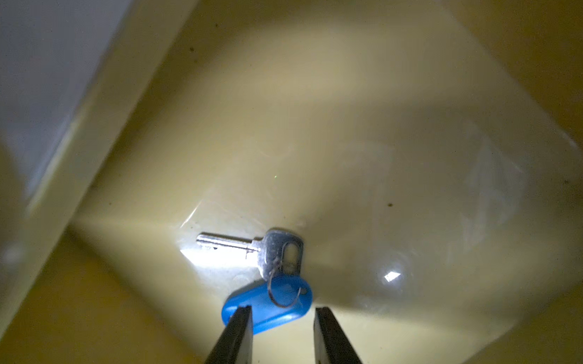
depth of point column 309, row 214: 4.3 in
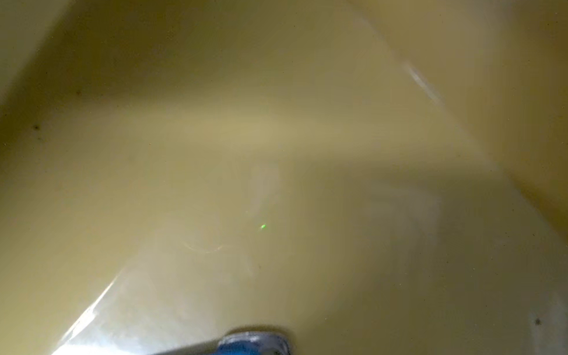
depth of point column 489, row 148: 3.5 in
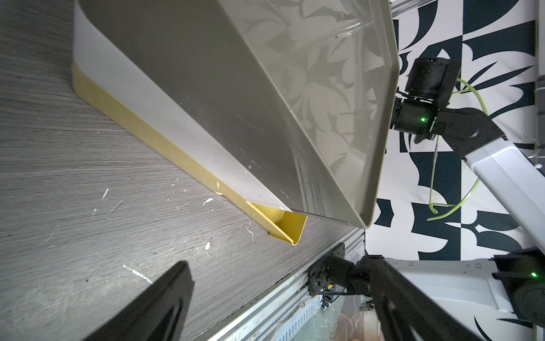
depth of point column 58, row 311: 6.8 in
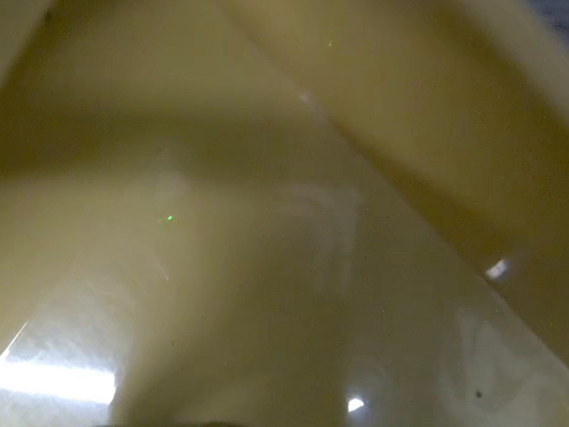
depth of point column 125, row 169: 3.5 in
